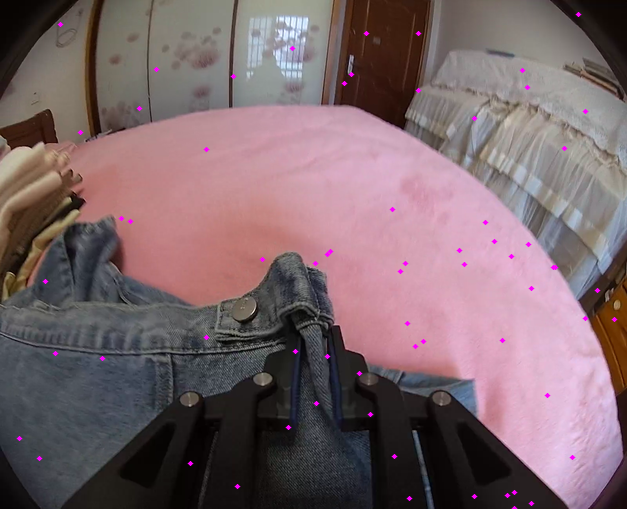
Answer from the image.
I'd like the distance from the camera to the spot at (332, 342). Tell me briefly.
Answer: Maybe 10.2 centimeters.
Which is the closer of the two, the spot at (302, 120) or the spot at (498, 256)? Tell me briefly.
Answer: The spot at (498, 256) is nearer.
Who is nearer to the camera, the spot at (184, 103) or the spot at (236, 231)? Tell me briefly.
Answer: The spot at (236, 231), by the look of it.
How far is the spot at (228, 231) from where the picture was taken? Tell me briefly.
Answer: About 22.5 centimeters.
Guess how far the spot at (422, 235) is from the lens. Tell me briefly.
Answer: Roughly 24.1 centimeters from the viewpoint.
